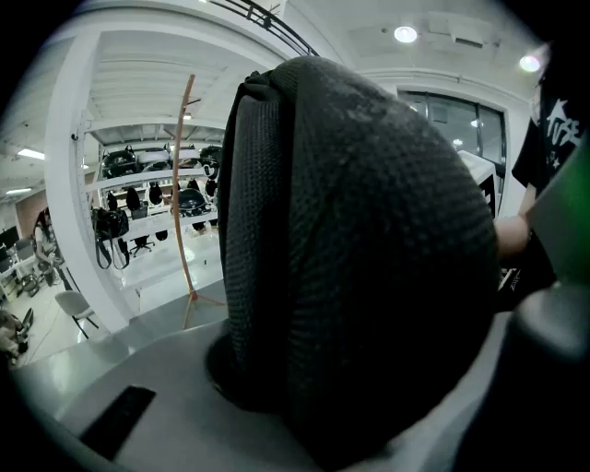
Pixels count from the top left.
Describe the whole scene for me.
A large black object with textured fabric stands on a grey surface and fills the middle of a wide-angle view. Behind it is a bright white room with a thin wooden stand, shelves holding dark items, chairs and ceiling lights. Someone in a black T-shirt with a white print is partly visible on the right.
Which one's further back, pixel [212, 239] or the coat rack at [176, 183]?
pixel [212, 239]
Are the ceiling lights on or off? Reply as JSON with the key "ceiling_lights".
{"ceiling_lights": "on"}
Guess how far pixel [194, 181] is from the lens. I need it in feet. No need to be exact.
5 ft
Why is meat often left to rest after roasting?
So it keeps more of its juices
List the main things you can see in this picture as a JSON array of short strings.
["large black textured fabric object", "grey table", "wooden coat stand", "white shelves", "black bags", "chairs", "ceiling lights", "windows", "person in a black T-shirt"]
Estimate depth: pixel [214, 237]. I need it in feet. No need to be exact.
5 ft
